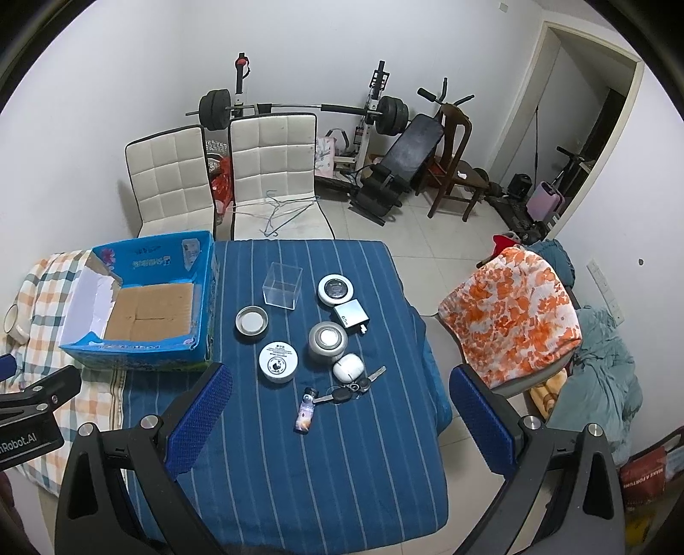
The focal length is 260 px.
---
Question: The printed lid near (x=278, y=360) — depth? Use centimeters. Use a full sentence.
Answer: The camera is separated from the printed lid near (x=278, y=360) by 43.8 centimeters.

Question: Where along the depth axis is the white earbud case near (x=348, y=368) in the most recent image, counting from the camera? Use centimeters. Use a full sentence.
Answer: Relative to the camera, the white earbud case near (x=348, y=368) in the most recent image sits at a depth of 46.3 centimeters.

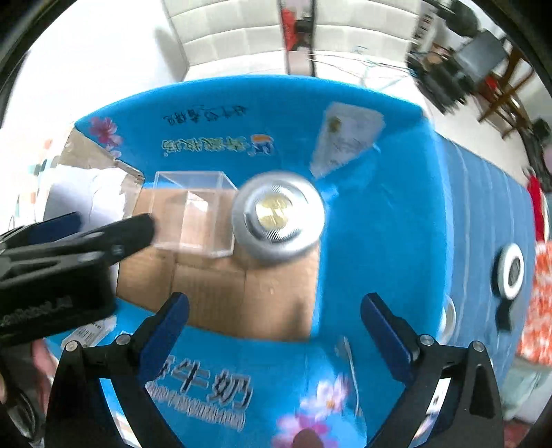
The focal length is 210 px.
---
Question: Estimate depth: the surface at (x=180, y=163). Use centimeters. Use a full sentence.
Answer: In this image, the depth of the surface at (x=180, y=163) is roughly 17.4 centimeters.

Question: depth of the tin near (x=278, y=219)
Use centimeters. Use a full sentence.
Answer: The distance from the camera to the tin near (x=278, y=219) comes out to 13.9 centimeters.

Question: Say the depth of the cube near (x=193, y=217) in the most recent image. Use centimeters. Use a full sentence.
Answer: The distance from the camera to the cube near (x=193, y=217) in the most recent image is 20.8 centimeters.

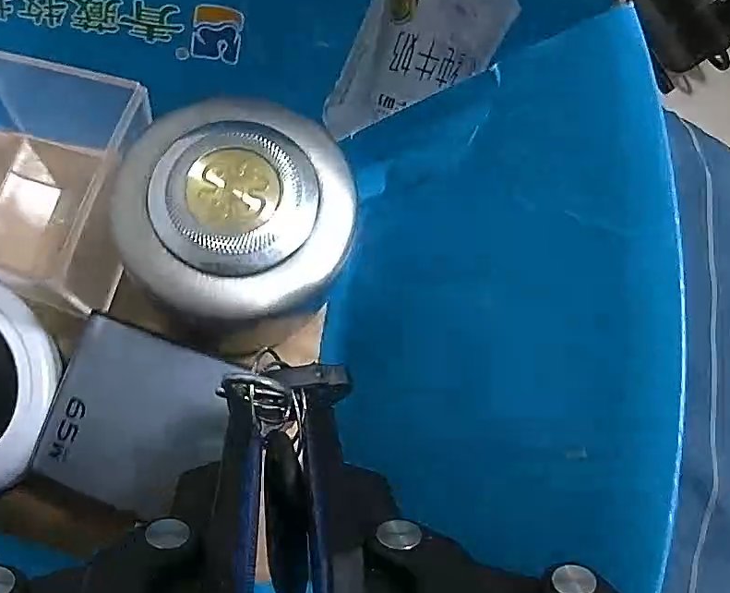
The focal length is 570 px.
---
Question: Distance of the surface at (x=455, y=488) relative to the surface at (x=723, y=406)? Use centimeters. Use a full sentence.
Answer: In the real scene, the surface at (x=723, y=406) and the surface at (x=455, y=488) are separated by 19.2 centimeters, point to point.

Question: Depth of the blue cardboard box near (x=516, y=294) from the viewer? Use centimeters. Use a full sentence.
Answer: The camera sees the blue cardboard box near (x=516, y=294) at a depth of 14.5 centimeters.

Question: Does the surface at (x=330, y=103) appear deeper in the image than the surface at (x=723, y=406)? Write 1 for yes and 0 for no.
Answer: 0

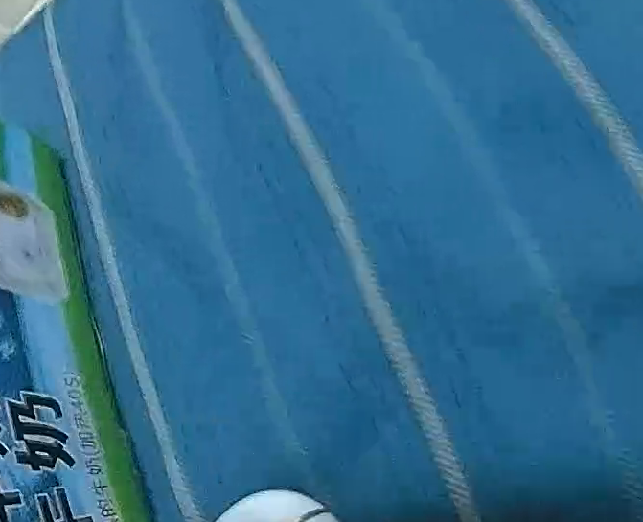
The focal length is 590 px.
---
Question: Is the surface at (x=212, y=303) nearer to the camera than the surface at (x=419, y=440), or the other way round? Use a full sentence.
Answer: Of the surface at (x=419, y=440) and the surface at (x=212, y=303), the camera is closer to the surface at (x=419, y=440).

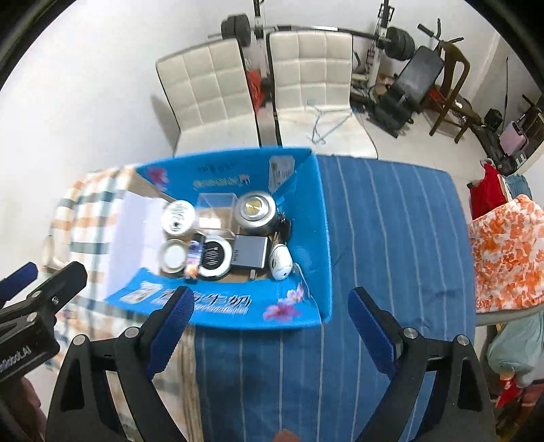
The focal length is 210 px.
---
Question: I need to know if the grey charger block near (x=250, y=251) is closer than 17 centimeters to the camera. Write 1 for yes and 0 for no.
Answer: 0

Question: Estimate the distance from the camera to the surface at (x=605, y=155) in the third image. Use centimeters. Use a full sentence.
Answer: Relative to the camera, the surface at (x=605, y=155) in the third image sits at a depth of 13.4 centimeters.

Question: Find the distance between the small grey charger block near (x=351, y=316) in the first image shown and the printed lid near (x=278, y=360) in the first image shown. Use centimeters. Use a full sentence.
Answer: The vector from the small grey charger block near (x=351, y=316) in the first image shown to the printed lid near (x=278, y=360) in the first image shown has a length of 16.9 centimeters.

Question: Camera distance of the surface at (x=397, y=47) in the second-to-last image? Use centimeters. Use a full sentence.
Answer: The distance from the camera to the surface at (x=397, y=47) in the second-to-last image comes out to 18.2 centimeters.

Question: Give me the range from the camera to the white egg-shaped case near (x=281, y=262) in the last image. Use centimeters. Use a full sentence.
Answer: Relative to the camera, the white egg-shaped case near (x=281, y=262) in the last image sits at a depth of 30.8 centimeters.

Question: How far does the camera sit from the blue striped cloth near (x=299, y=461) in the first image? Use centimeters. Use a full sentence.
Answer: The range from the camera to the blue striped cloth near (x=299, y=461) in the first image is 37.0 centimeters.

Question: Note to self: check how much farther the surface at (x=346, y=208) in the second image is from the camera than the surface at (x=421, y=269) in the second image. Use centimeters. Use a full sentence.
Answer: The depth gap between the surface at (x=421, y=269) in the second image and the farther surface at (x=346, y=208) in the second image is 6.9 centimeters.

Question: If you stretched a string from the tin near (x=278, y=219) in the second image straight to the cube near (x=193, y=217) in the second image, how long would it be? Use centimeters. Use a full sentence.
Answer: Between the tin near (x=278, y=219) in the second image and the cube near (x=193, y=217) in the second image, the distance is 10.9 centimeters.

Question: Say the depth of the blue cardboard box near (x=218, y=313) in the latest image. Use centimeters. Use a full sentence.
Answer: The blue cardboard box near (x=218, y=313) in the latest image lies at roughly 25.1 centimeters from the camera.

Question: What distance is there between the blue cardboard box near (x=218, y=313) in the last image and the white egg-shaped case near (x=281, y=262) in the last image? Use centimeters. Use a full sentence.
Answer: In the real scene, the blue cardboard box near (x=218, y=313) in the last image and the white egg-shaped case near (x=281, y=262) in the last image are separated by 11.7 centimeters, point to point.

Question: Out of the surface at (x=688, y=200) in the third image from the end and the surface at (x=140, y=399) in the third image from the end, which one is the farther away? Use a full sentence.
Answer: Comparing the surface at (x=688, y=200) in the third image from the end with the surface at (x=140, y=399) in the third image from the end, the object at greater depth is the surface at (x=688, y=200) in the third image from the end.

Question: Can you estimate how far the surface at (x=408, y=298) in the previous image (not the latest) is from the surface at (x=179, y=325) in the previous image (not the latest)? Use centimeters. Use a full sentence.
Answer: The surface at (x=179, y=325) in the previous image (not the latest) and the surface at (x=408, y=298) in the previous image (not the latest) are 7.5 centimeters apart.

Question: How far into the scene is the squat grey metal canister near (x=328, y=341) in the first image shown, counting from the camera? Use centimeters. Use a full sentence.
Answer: Along the camera's viewing axis, the squat grey metal canister near (x=328, y=341) in the first image shown is 46.1 centimeters out.

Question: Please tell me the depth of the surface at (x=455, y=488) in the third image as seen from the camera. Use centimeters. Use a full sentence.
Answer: The surface at (x=455, y=488) in the third image lies at roughly 14.0 centimeters from the camera.

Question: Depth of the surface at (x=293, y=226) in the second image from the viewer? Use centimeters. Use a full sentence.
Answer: From the lens, the surface at (x=293, y=226) in the second image is about 13.8 centimeters away.

